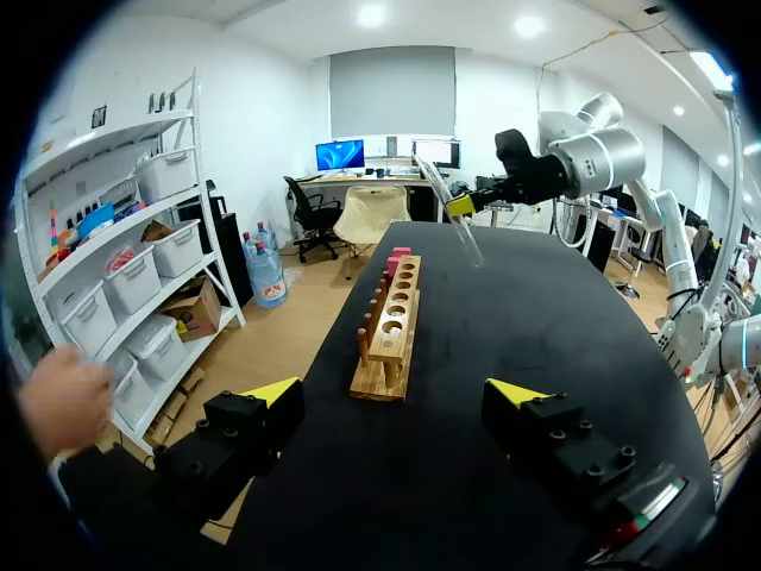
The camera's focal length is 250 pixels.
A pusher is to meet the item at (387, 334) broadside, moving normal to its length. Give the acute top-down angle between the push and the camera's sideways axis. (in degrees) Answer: 14
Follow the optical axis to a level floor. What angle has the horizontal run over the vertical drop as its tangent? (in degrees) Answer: 60
